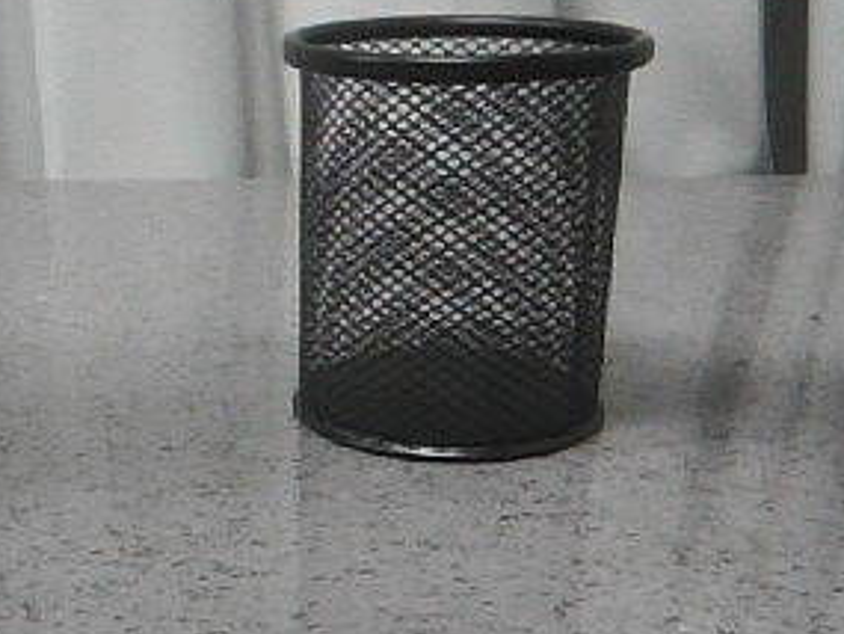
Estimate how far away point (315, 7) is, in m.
0.66
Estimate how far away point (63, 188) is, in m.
0.68
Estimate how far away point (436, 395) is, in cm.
35.1
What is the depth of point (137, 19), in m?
0.65
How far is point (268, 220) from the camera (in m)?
0.75
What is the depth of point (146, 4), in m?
0.65
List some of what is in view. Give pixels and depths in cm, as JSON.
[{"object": "black wire mesh bucket", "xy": [460, 185], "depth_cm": 33.2}]
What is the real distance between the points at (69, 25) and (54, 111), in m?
0.04
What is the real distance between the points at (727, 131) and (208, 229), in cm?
25.7
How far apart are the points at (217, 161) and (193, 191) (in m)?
0.02
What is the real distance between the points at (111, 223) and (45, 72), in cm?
7.3
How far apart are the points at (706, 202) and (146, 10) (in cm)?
28.9
